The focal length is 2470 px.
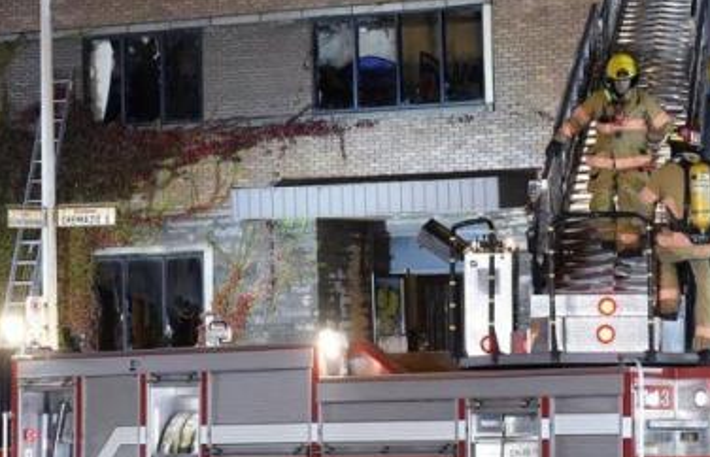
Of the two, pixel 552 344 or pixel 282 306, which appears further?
pixel 282 306

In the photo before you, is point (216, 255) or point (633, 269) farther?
point (216, 255)

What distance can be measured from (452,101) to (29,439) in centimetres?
1333

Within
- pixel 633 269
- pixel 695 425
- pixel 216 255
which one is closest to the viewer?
pixel 695 425

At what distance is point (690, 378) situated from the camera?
15.3m

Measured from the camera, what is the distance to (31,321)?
2251 cm

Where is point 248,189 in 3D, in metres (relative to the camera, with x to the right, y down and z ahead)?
(-1.35, -0.49, 31.29)

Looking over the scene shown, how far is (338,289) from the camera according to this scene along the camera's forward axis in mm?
31919

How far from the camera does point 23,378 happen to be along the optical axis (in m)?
18.7

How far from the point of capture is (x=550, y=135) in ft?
98.9

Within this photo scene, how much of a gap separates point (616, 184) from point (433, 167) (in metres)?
13.4

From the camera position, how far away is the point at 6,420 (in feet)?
61.8

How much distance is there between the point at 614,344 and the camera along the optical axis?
16431 millimetres

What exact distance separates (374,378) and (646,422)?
7.06ft

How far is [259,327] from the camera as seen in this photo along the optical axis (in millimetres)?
31881

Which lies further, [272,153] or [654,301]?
[272,153]

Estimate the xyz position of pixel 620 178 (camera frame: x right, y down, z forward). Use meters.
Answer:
(1.91, -0.36, 17.73)

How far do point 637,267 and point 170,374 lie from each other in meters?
3.66

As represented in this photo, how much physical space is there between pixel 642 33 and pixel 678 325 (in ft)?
19.1

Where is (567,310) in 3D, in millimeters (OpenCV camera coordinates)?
(1417, 548, 16445)

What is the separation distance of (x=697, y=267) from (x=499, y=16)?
13.8 m

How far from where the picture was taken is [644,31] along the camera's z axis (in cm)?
2784

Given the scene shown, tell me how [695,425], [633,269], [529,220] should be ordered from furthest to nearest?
[529,220] → [633,269] → [695,425]
